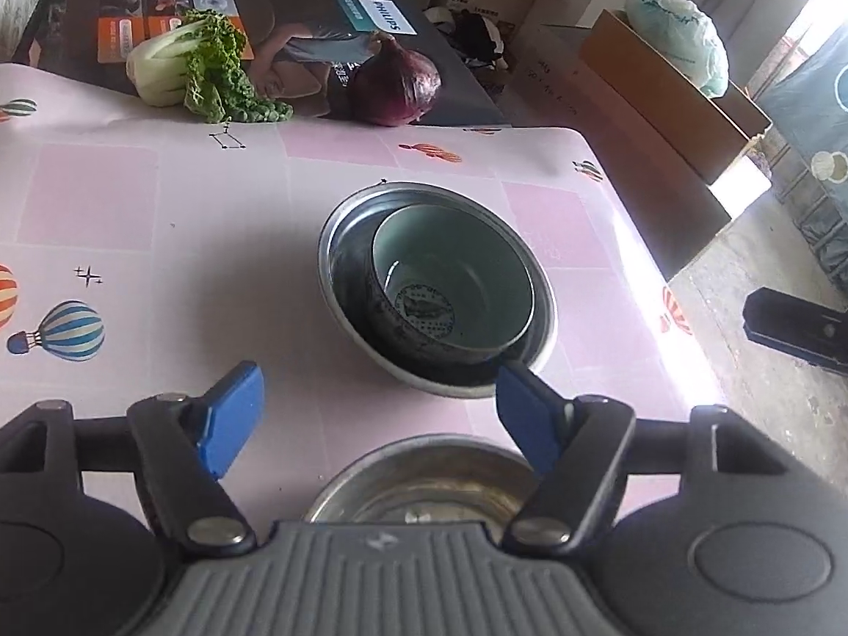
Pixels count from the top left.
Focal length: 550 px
> Does the red onion have a width larger than 20 centimetres?
no
> If the leafy green vegetable at (192, 62) marks the destination, how far should the red onion at (393, 89) travel left/right, up/down and forward/back as the camera sees it? No need to be exact.
left: 18 centimetres / up: 1 centimetre / back: 9 centimetres
